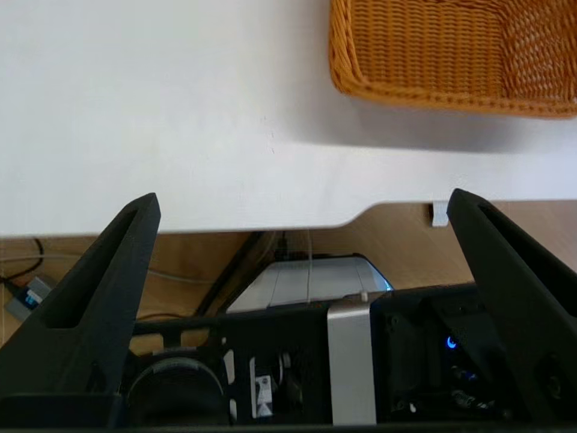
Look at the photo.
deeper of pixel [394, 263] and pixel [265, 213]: pixel [394, 263]
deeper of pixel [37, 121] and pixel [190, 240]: pixel [190, 240]
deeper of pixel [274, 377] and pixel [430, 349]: pixel [430, 349]
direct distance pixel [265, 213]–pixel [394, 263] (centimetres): 94.2
